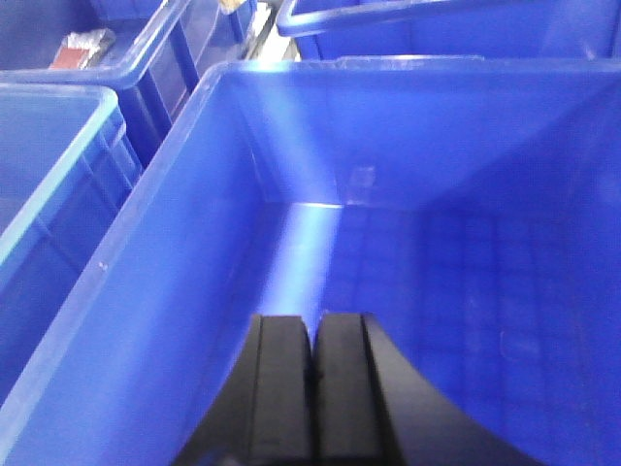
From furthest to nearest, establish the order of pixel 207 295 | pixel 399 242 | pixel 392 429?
pixel 399 242 → pixel 207 295 → pixel 392 429

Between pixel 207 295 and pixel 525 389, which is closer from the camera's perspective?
pixel 525 389

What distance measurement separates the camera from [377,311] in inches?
17.46

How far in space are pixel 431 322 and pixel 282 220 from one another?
7.62 inches

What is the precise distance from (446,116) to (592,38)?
20.9 cm

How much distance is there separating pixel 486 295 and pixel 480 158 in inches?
4.98

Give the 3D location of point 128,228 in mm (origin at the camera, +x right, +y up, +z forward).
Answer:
(-122, -8, 325)

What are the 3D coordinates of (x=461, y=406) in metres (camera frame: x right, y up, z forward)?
(0.118, -0.148, 0.379)

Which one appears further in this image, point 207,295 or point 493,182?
point 493,182

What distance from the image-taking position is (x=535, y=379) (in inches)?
15.18

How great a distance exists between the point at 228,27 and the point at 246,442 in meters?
0.767

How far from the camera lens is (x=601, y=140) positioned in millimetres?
398

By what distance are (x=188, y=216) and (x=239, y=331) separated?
4.92 inches

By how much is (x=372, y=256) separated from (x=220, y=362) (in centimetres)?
17.7

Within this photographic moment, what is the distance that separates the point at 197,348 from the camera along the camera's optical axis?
0.418 metres

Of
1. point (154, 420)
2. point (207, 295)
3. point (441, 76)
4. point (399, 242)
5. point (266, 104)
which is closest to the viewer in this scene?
point (154, 420)

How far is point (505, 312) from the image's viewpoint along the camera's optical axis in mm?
428

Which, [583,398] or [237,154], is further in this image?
[237,154]

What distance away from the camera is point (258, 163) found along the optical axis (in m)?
0.509

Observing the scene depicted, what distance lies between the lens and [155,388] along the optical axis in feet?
1.188

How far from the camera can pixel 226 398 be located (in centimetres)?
8.6

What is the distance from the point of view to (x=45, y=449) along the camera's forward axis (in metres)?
0.264

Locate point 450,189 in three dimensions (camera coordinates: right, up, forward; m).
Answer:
(0.141, 0.028, 0.484)
